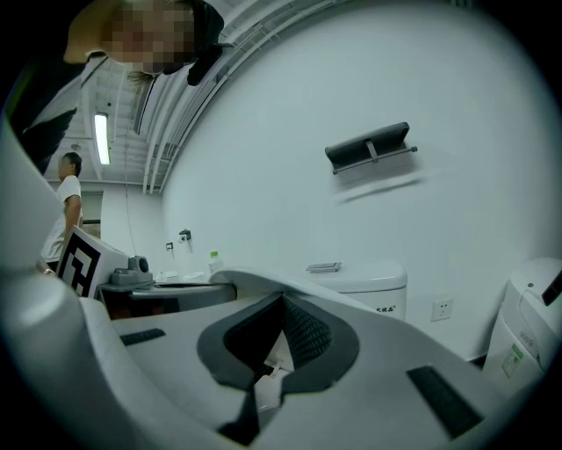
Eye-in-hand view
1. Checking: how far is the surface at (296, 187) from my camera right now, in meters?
0.568 meters
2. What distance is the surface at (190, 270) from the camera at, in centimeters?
144.7 centimeters
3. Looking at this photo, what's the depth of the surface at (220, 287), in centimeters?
12.5 centimeters
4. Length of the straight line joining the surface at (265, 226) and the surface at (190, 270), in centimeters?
145.8 centimeters
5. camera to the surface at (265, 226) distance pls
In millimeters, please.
675 millimeters
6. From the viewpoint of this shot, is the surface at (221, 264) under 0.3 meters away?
no
